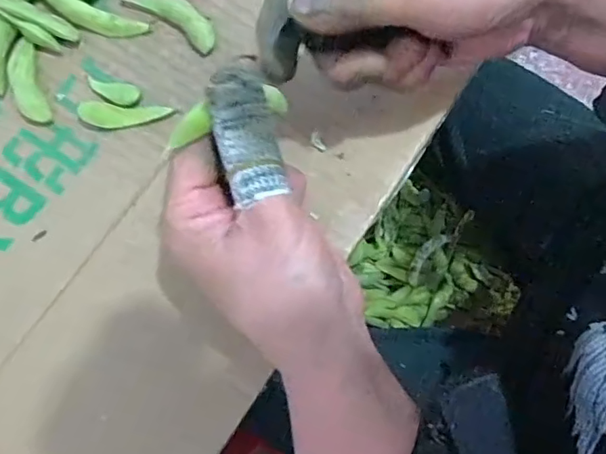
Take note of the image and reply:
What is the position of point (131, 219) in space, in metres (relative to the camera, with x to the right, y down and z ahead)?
(-0.093, -0.004, 0.305)

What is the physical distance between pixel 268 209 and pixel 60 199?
153 mm

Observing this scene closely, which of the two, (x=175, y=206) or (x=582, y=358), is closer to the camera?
(x=175, y=206)

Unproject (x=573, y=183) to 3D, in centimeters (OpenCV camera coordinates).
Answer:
(25.2, -4.1, 47.2)

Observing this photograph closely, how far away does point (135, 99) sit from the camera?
0.32 metres

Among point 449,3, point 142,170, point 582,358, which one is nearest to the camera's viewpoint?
point 449,3

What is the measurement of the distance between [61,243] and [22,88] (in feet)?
0.30

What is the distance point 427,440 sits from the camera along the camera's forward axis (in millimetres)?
239

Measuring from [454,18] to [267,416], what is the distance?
20.8 cm

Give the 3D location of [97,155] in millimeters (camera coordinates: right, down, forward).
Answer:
(-114, -41, 315)

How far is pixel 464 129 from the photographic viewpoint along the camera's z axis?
0.51m

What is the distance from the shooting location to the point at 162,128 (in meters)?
0.31

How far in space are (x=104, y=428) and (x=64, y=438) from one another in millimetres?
19

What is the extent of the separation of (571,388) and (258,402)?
161 millimetres

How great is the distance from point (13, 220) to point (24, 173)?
27 millimetres

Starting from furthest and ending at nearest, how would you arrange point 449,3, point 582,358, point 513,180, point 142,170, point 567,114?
point 513,180 > point 567,114 > point 142,170 > point 582,358 > point 449,3

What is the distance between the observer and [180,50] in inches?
12.85

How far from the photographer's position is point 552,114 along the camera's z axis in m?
0.46

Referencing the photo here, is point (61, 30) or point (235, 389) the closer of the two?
point (235, 389)

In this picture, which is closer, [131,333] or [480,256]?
[131,333]

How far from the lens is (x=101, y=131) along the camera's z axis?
1.036 feet

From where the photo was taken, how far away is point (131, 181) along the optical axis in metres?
0.31

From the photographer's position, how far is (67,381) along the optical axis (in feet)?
0.92
